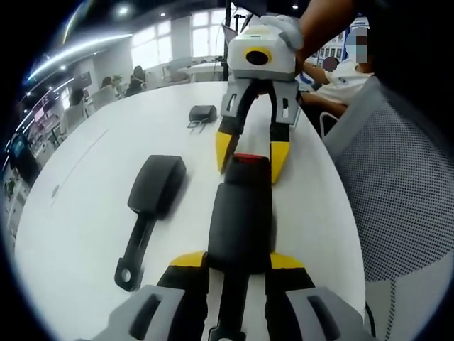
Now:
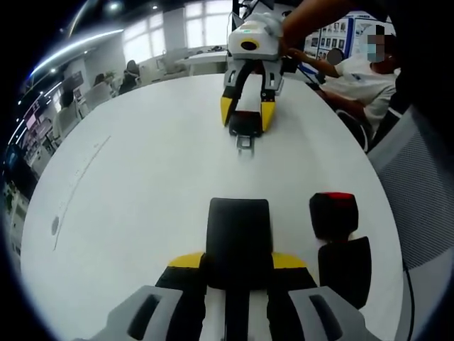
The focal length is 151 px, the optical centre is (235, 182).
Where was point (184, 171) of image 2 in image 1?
[146, 149]
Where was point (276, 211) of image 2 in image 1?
[195, 172]
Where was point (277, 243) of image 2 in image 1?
[186, 192]
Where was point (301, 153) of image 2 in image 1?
hidden
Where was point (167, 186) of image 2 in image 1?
[133, 158]
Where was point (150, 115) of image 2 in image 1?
[139, 115]
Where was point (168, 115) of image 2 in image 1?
[151, 114]
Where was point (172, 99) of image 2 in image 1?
[158, 103]
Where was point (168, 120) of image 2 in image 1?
[149, 118]
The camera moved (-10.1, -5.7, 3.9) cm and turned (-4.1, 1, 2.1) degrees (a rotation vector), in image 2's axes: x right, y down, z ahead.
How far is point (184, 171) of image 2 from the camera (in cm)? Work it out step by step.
In image 1: (146, 149)
Lens distortion: too large to triangulate
Depth ≈ 18.7 cm
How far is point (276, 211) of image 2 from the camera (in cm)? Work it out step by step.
In image 1: (195, 172)
Lens distortion: small
With the camera's turn undone = (195, 172) rotated by (4.1, -1, -2.1) degrees = (191, 163)
Shift in x = 191 − 276 = -85 px
Pixels from centre = 191 − 235 = -44 px
Depth = (focal length × move right − pixels from centre × move ahead) / shift = (151 × (-10.1) − (-44) × 3.9) / (-85) = (-1525.1 − (-171.6)) / (-85) = -1353.5 / (-85) = 15.9 cm
